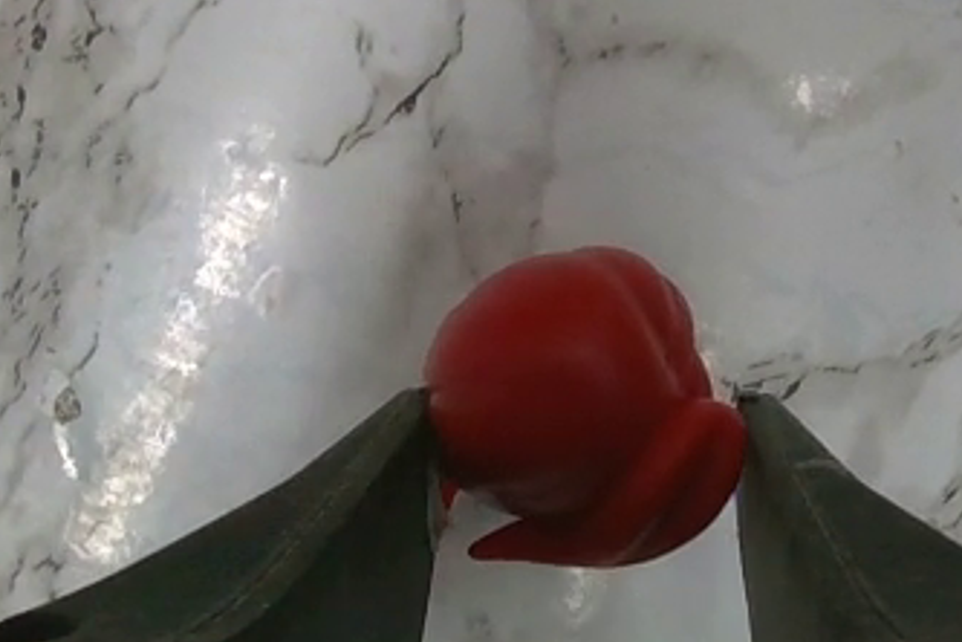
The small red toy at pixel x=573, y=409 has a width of 3.2 cm.
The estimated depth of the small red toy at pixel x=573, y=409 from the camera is 12.3 cm.
